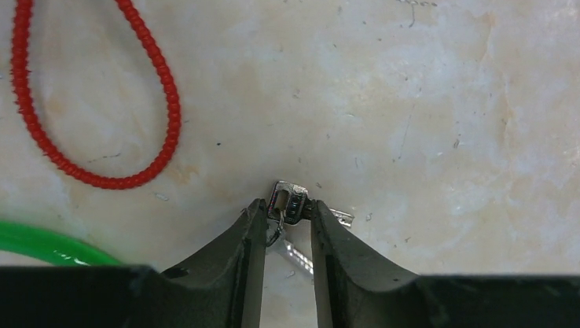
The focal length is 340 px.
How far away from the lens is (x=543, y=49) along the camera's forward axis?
0.142 m

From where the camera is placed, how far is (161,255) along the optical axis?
0.531ft

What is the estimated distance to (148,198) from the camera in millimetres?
155

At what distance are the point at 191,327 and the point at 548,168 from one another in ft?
0.561

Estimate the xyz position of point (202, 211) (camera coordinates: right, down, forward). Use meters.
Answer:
(-0.041, 0.022, 0.157)

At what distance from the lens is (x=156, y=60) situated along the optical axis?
135 millimetres

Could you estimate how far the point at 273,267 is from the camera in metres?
0.164

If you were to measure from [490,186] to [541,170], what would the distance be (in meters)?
0.024

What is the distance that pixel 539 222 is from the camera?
0.529ft

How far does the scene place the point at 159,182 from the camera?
0.153 meters

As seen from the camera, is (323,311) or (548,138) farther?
(548,138)

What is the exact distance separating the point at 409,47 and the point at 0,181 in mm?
190

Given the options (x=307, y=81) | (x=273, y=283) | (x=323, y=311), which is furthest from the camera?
(x=273, y=283)

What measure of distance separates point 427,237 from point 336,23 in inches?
4.18

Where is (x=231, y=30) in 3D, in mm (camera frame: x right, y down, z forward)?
(-24, -54, 138)

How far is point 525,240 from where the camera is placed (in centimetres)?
16.3

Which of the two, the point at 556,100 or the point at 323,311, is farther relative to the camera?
the point at 556,100

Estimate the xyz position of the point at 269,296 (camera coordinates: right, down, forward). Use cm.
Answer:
(-1.0, 6.6, 16.8)

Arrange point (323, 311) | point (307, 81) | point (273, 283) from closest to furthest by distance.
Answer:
point (323, 311)
point (307, 81)
point (273, 283)

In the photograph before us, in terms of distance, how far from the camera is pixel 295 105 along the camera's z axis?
0.478 feet

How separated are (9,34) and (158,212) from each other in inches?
3.73

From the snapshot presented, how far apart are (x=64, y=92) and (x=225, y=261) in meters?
0.114
